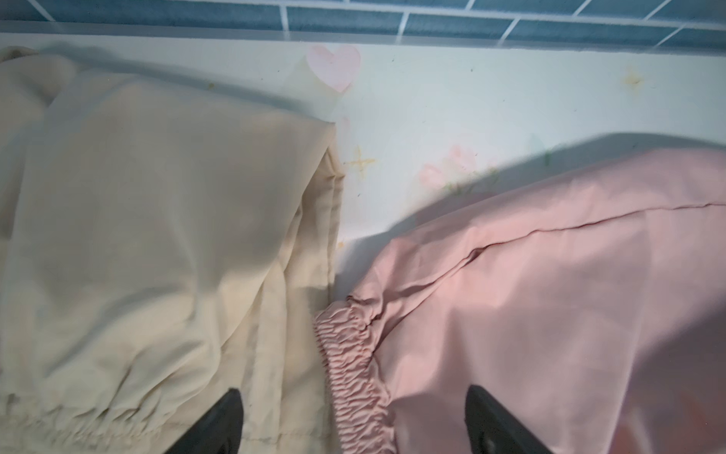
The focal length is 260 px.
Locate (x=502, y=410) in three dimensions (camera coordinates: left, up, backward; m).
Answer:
(-0.042, -0.052, -0.076)

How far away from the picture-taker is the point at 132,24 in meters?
0.224

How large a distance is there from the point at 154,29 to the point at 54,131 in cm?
11.8

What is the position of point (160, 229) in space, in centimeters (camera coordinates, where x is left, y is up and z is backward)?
(12.7, -0.1, -15.7)

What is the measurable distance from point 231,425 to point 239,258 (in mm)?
112

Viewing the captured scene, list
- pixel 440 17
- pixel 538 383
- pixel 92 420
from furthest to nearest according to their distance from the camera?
pixel 440 17 → pixel 538 383 → pixel 92 420

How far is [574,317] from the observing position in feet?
0.747

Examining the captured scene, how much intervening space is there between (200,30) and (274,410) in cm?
30.5

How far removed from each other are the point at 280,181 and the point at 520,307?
0.230 metres

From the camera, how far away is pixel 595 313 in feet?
0.748

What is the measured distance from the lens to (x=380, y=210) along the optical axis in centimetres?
24.0

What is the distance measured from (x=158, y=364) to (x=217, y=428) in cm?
12.2

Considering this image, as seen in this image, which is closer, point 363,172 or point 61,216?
point 61,216

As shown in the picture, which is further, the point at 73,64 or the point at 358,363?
the point at 73,64

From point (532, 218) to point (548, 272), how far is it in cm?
5.2

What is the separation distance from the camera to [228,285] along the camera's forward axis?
0.170 m

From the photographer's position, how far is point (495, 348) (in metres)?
0.223

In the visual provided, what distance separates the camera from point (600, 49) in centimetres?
33.2

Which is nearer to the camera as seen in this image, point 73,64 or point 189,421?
point 189,421

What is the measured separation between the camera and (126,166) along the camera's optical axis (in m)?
0.160

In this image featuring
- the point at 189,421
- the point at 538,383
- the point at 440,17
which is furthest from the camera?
the point at 440,17

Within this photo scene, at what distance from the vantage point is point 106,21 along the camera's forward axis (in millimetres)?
216

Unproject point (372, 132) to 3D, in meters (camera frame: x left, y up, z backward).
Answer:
(-0.008, 0.084, -0.256)
